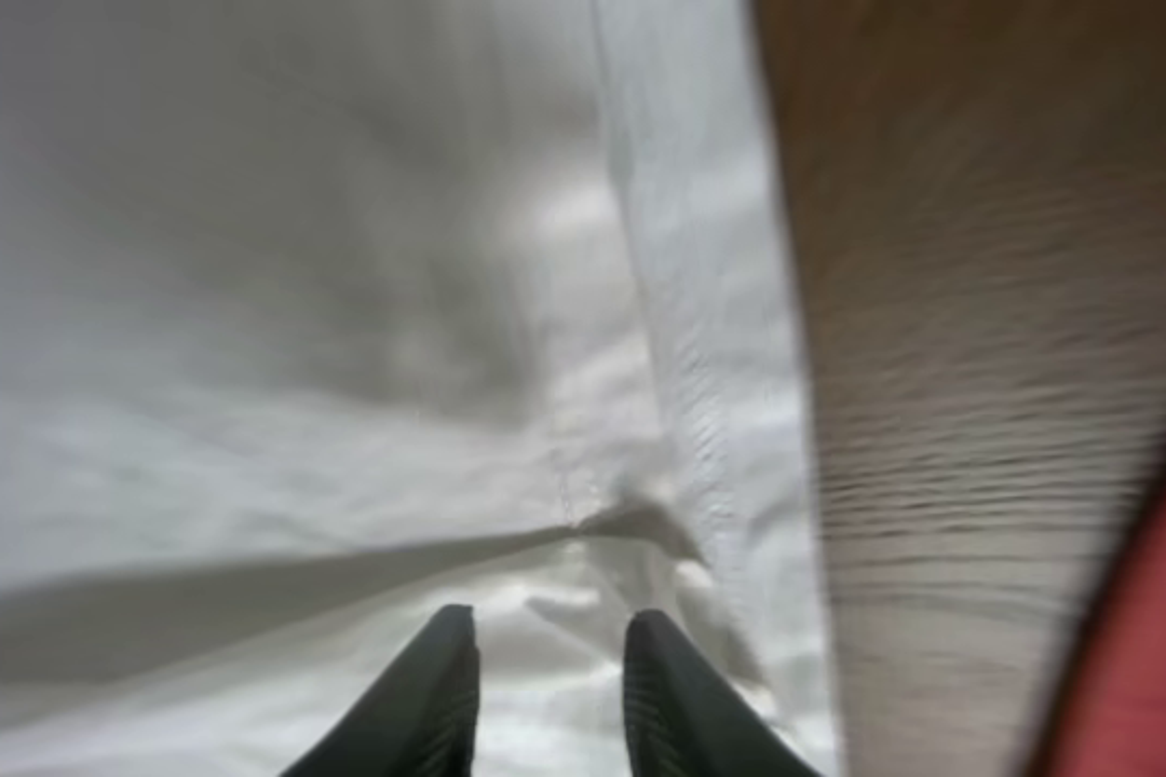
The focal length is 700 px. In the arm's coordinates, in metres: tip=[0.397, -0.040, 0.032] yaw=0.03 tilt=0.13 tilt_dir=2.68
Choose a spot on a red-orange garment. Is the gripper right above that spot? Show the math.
Red-orange garment: pixel (1156, 702)
Where the gripper would land: (574, 495)
Gap right in the picture ≈ 0.104 m
Gap up in the picture ≈ -0.029 m
Picture right, in the arm's axes = (cos(yaw), sin(yaw)) = (cos(0.03), sin(0.03)) = (1.000, 0.030)
Picture up, in the arm's axes = (-sin(yaw), cos(yaw)) = (-0.030, 1.000)
Move = gap right * picture right + gap up * picture up = 0.104 * (1.000, 0.030) + (-0.029) * (-0.030, 1.000) = (0.105, -0.026) m
Goal = tip + move = (0.397, -0.040) + (0.105, -0.026) = (0.502, -0.066) m
Length of the move = sqrt(0.105^2 + (-0.026)^2) = 0.108 m
Lined up (within 0.02 m)? 0.108 >= 0.02, so no
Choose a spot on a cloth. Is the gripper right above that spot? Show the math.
Cloth: pixel (331, 337)
Where the gripper would land: (574, 495)
Gap right in the picture ≈ -0.045 m
Gap up in the picture ≈ 0.029 m
Picture right, in the arm's axes = (cos(yaw), sin(yaw)) = (cos(0.03), sin(0.03)) = (1.000, 0.030)
Picture up, in the arm's axes = (-sin(yaw), cos(yaw)) = (-0.030, 1.000)
Move = gap right * picture right + gap up * picture up = -0.045 * (1.000, 0.030) + 0.029 * (-0.030, 1.000) = (-0.046, 0.028) m
Goal = tip + move = (0.397, -0.040) + (-0.046, 0.028) = (0.351, -0.012) m
Length of the move = sqrt((-0.046)^2 + 0.028^2) = 0.054 m
Lined up (within 0.02 m)? 0.054 >= 0.02, so no
